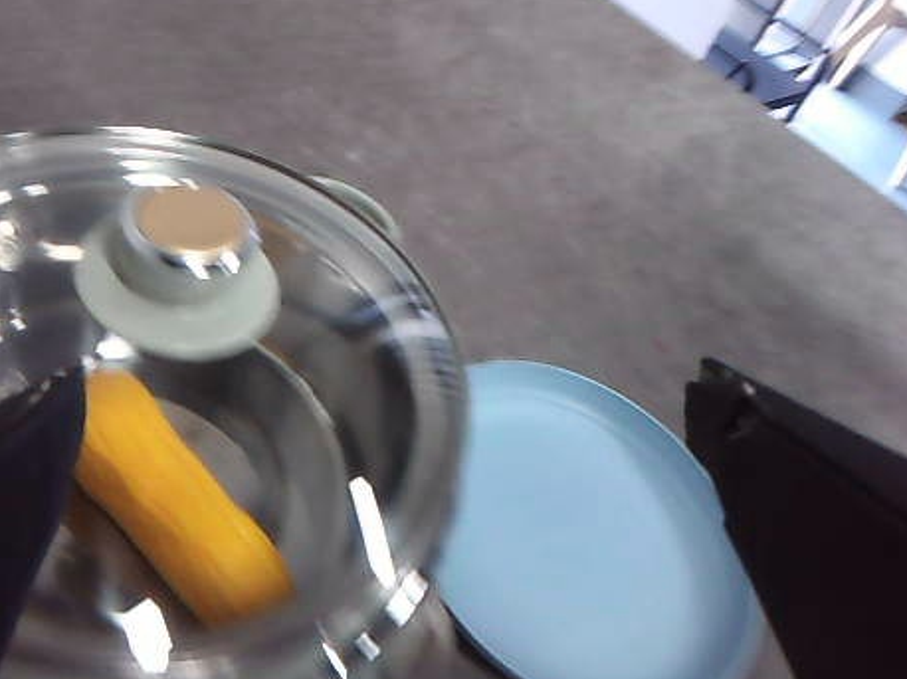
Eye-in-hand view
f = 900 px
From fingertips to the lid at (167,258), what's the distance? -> 18.1 cm
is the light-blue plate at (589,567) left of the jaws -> no
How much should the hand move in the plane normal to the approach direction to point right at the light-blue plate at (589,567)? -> right 10.4 cm, down 27.0 cm
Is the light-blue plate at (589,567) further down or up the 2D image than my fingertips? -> down
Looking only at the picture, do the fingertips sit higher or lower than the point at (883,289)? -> lower
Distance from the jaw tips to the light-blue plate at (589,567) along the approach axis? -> 26.4 cm
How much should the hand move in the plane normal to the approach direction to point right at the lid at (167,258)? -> left 7.4 cm, down 4.7 cm
